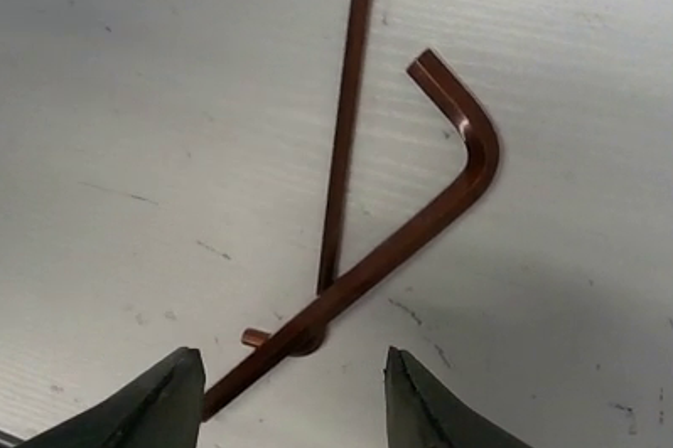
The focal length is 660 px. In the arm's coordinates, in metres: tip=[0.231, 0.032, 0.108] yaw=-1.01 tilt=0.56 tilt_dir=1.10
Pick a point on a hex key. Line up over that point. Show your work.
Hex key: pixel (434, 78)
Where the gripper would land: (387, 235)
Error right in the picture ≈ 0.014 m
Error up in the picture ≈ 0.054 m
Picture right, in the arm's axes = (cos(yaw), sin(yaw)) = (cos(-1.01), sin(-1.01)) = (0.532, -0.847)
Picture up, in the arm's axes = (-sin(yaw), cos(yaw)) = (0.847, 0.532)
Move = error right × picture right + error up × picture up = 0.014 × (0.532, -0.847) + 0.054 × (0.847, 0.532) = (0.053, 0.017) m
New position = tip + move = (0.231, 0.032) + (0.053, 0.017) = (0.284, 0.049) m
Distance to move = √(0.053² + 0.017²) = 0.056 m
Lined up before moving (within 0.02 m)? 0.056 ≥ 0.02, so no
